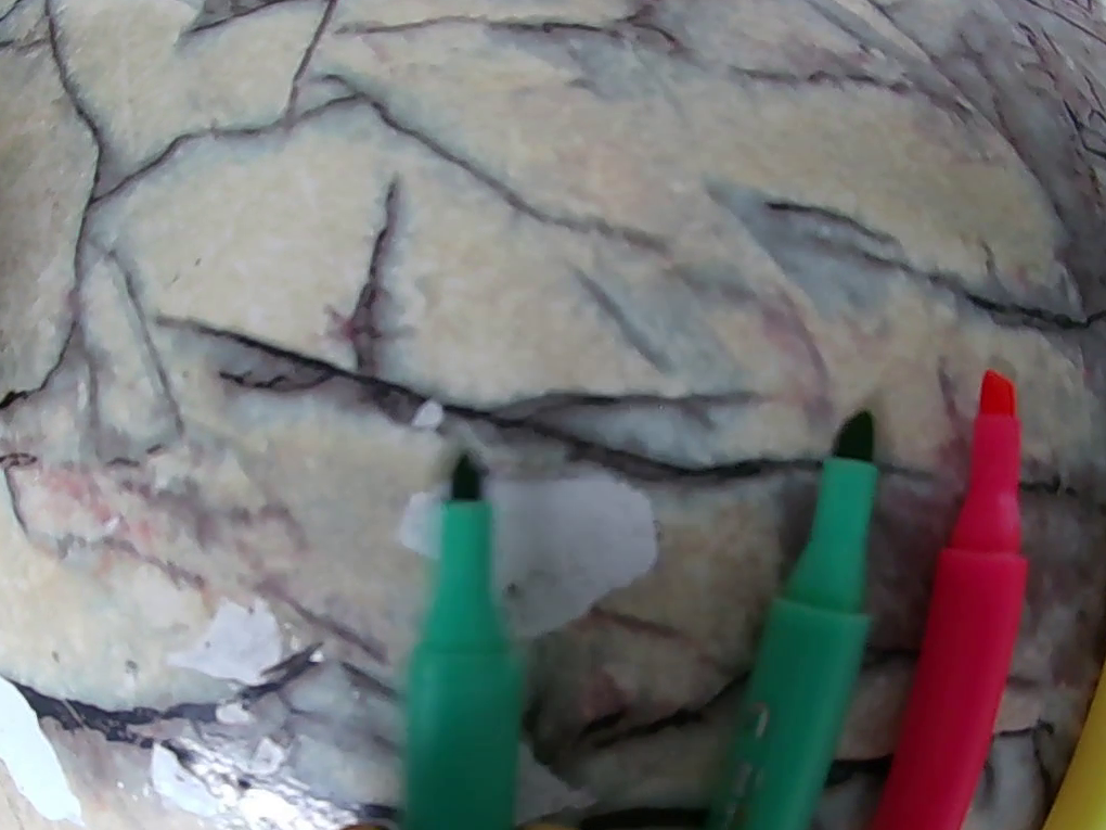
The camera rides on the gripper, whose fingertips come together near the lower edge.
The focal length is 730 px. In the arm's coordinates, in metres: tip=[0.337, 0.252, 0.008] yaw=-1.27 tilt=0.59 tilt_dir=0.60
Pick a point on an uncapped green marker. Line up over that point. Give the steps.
Uncapped green marker: at (462, 636)
Spot straight below the gripper: (474, 799)
Gap right in the picture ≈ -0.001 m
Gap up in the picture ≈ 0.024 m
Picture right, in the arm's axes = (cos(yaw), sin(yaw)) = (cos(-1.27), sin(-1.27)) = (0.296, -0.955)
Picture up, in the arm's axes = (-sin(yaw), cos(yaw)) = (0.955, 0.296)
Move = gap right * picture right + gap up * picture up = -0.001 * (0.296, -0.955) + 0.024 * (0.955, 0.296) = (0.023, 0.008) m
Goal = tip + move = (0.337, 0.252) + (0.023, 0.008) = (0.360, 0.260) m
Distance to move = sqrt(0.023^2 + 0.008^2) = 0.024 m
Lined up before the move (within 0.02 m)? 0.024 >= 0.02, so no
